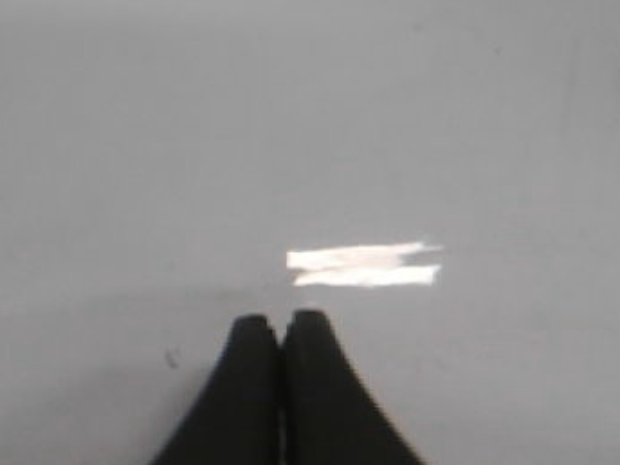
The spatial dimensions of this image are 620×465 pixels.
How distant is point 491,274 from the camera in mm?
158

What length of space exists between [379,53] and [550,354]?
60mm

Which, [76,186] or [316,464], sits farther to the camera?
[76,186]

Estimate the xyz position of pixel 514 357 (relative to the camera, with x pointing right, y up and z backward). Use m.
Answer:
(0.035, -0.021, -0.158)

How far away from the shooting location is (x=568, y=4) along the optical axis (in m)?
0.158

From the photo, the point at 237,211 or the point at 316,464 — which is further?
the point at 237,211

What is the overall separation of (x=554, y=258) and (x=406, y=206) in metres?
0.028

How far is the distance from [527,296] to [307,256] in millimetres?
39

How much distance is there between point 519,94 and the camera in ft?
0.517

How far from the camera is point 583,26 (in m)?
0.159

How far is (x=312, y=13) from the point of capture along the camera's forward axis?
0.504 ft

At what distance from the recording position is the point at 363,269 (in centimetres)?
15.7

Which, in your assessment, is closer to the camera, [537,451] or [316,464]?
[316,464]

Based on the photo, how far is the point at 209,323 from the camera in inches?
6.07

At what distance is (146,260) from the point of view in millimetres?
153

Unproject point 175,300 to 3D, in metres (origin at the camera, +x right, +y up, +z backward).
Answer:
(-0.023, -0.012, -0.153)

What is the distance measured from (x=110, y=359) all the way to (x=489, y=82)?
82 mm

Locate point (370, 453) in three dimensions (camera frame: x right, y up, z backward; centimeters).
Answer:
(0.5, -2.0, -8.2)

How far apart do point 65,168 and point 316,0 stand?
5.3 centimetres

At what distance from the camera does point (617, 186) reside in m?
0.161

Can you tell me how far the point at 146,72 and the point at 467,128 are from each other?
5.8 centimetres
